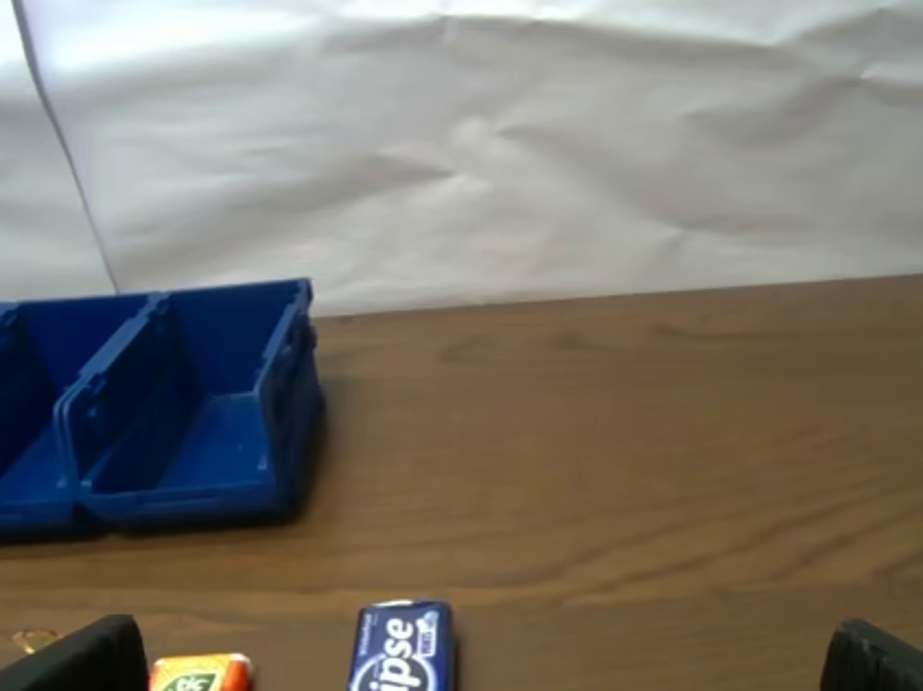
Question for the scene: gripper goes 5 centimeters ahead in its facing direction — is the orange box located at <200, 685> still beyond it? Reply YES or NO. YES
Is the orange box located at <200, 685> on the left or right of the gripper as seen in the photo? left
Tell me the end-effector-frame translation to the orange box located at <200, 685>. left: 11.5 centimeters; down: 15.4 centimeters; forward: 11.5 centimeters
